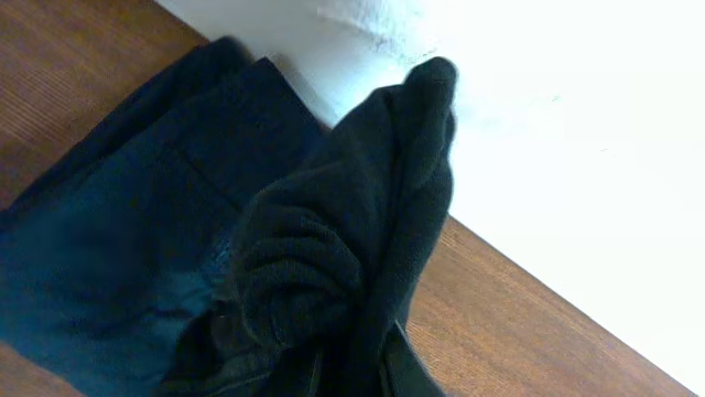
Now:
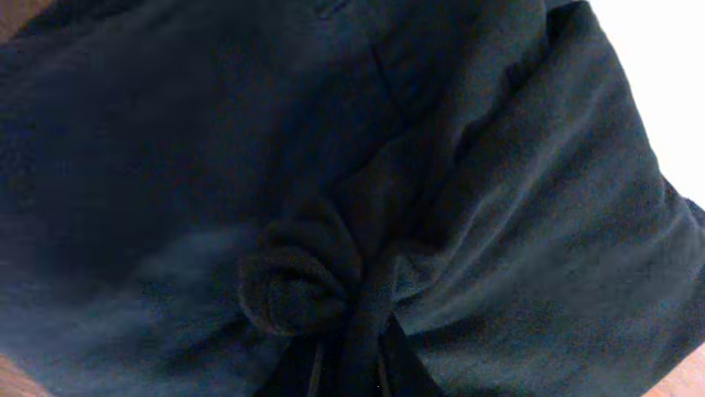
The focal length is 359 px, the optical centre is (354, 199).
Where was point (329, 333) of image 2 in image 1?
on the gripper
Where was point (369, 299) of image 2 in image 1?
on the gripper
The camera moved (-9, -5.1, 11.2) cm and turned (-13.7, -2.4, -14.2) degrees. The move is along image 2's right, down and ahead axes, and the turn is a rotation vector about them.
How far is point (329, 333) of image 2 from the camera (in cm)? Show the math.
In image 1: it moves with the camera, so can't triangulate
Estimated depth ≈ 8.9 cm
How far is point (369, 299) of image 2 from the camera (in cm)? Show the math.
In image 1: it moves with the camera, so can't triangulate
Estimated depth ≈ 9.0 cm
